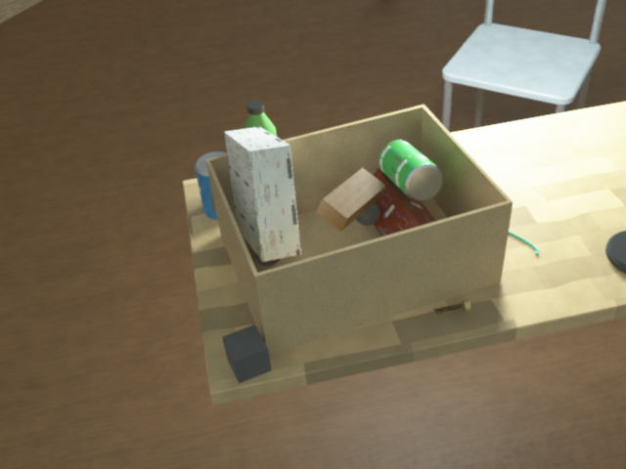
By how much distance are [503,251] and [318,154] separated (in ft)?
1.182

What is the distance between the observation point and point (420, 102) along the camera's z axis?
3.161m

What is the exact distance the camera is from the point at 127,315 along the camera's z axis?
2323mm

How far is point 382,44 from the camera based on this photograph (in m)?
3.581

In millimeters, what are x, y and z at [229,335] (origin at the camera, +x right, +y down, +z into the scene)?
(-124, 150, 1070)

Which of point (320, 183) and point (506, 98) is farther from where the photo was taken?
point (506, 98)

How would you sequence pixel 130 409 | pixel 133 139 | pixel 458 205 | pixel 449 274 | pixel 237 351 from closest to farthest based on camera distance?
pixel 237 351, pixel 449 274, pixel 458 205, pixel 130 409, pixel 133 139

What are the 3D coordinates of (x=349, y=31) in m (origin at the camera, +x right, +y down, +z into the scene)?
(0.188, -1.039, 3.707)

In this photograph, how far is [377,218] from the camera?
1219 millimetres

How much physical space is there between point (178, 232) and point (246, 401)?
2.632 ft

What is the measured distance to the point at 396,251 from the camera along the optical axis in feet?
3.464

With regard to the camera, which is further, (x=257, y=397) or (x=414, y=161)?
(x=257, y=397)

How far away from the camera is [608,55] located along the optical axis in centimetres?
335.8

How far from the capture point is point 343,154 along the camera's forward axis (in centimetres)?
129.2

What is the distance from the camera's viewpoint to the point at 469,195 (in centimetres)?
119.7

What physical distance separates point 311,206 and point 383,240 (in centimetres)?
33.2

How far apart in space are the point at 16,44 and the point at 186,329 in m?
2.374
